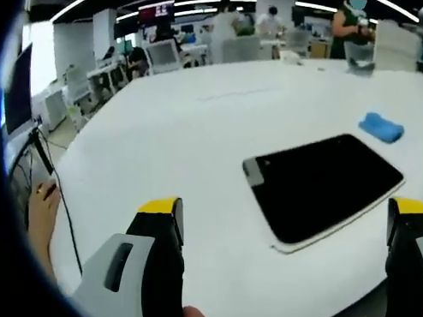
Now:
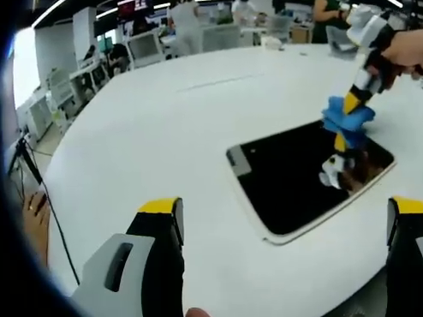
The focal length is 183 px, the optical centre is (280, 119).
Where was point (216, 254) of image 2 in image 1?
[224, 259]
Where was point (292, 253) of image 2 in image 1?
[299, 262]
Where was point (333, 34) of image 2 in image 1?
[351, 50]
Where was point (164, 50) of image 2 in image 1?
[183, 58]
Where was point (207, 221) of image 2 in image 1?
[219, 226]
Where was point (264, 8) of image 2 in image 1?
[283, 21]
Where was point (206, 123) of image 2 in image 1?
[224, 133]
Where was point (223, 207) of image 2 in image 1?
[236, 215]
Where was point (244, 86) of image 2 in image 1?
[262, 99]
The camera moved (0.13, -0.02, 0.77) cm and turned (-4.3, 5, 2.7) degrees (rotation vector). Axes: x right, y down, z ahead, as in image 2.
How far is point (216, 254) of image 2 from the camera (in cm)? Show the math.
Match in image 1: (224, 259)
Lens distortion: too large to triangulate
Estimated depth ≈ 13.3 cm
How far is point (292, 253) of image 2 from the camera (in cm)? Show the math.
Match in image 1: (299, 262)
Lens distortion: too large to triangulate
Estimated depth ≈ 14.1 cm
